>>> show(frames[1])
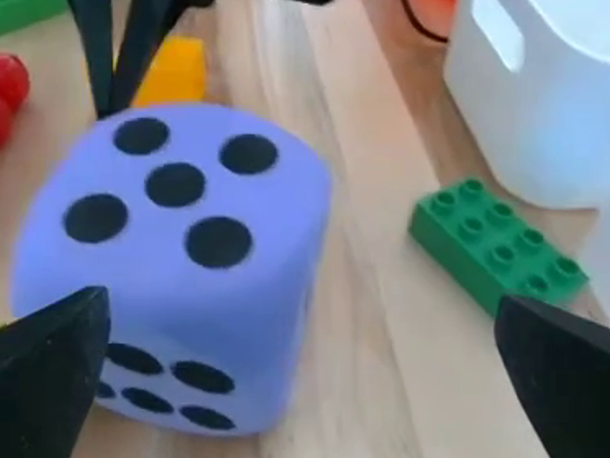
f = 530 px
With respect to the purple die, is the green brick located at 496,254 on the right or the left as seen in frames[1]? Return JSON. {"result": "right"}
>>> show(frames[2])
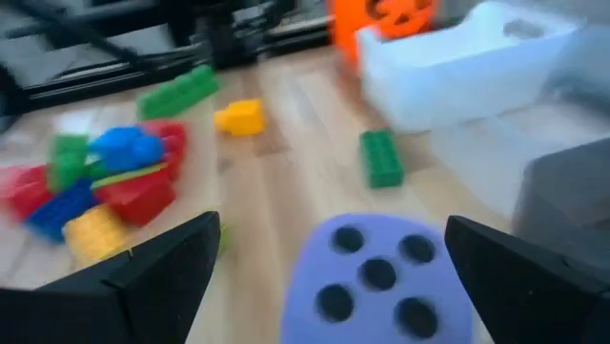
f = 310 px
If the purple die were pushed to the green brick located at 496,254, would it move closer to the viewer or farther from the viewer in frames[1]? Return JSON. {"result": "farther"}
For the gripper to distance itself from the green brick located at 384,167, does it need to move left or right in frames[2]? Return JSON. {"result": "left"}
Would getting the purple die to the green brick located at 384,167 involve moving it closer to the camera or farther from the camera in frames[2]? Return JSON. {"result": "farther"}
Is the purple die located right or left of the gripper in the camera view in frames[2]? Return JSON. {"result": "right"}
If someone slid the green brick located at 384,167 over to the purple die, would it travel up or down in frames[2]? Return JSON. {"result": "down"}
